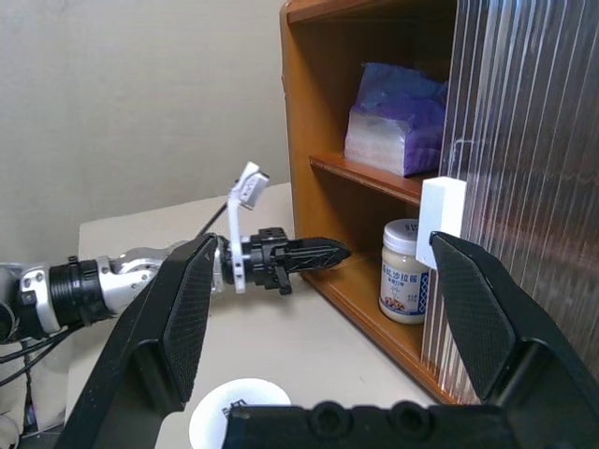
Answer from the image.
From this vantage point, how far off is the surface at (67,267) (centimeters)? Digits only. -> 32.0
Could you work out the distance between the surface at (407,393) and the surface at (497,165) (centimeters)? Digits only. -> 20.3
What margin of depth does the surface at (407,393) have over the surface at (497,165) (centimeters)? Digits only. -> 10.3
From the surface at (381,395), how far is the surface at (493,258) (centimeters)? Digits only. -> 25.9
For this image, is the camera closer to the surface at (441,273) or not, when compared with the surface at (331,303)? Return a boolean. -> True
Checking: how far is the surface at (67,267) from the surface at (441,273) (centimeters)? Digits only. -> 32.4
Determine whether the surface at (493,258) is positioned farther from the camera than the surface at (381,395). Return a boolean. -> False
